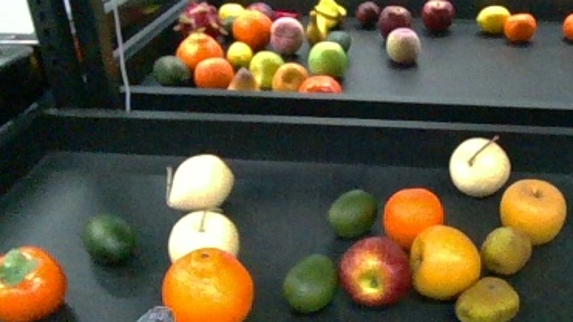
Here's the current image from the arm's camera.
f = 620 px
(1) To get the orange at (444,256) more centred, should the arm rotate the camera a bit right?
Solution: yes
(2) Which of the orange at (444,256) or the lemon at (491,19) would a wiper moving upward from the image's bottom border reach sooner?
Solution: the orange
